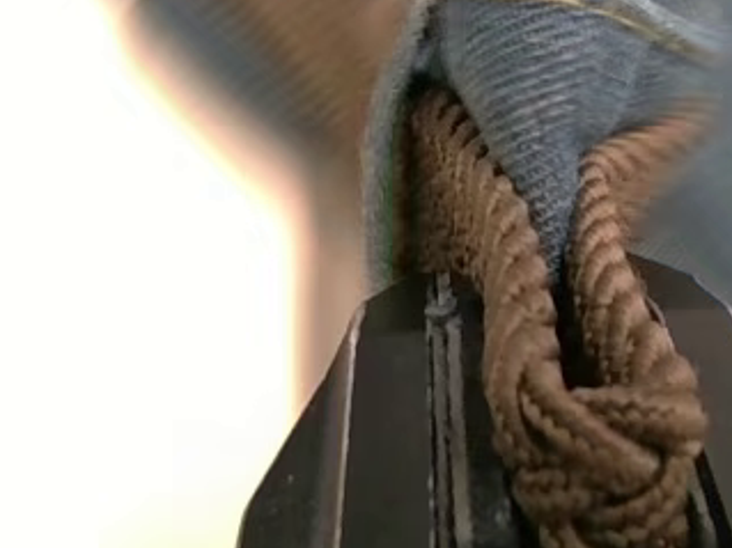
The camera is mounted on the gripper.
How far into the scene is the spot at pixel (267, 255), counting from the camera? -> 17.2 cm
Estimate how far from the lens the braided belt at pixel (583, 420) is. -> 5.8 cm
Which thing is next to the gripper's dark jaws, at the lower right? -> A knotted, braided cord is next to the jaws.
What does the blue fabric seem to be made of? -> It seems to be made of denim.
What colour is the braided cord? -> Brown
